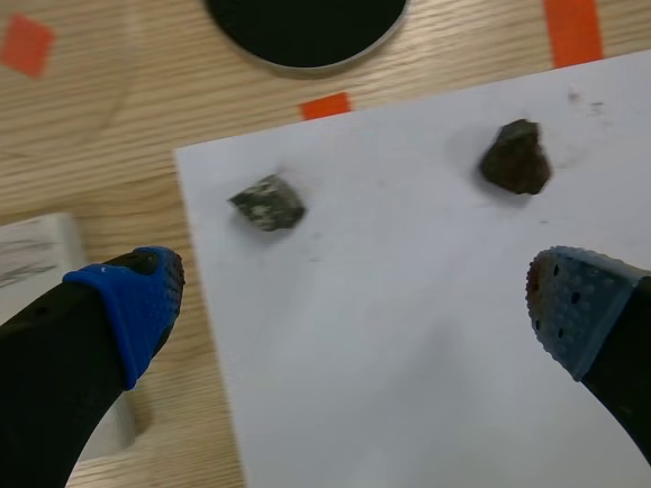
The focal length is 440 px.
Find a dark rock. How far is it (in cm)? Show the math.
Pixel: (514, 159)
Edge pixels: (494, 140), (550, 177)
Size in pixels = √((550 − 494)² + (177 − 140)²) = 67 px
True size ≈ 2.5 cm
Distance = focal length × true size / size in pixels = 440 × 2.5 / 67 = 16.4 cm
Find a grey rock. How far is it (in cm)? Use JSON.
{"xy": [267, 201], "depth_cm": 15.9}
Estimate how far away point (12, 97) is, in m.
0.182
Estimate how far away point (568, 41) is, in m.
0.174
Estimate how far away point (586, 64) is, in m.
0.175
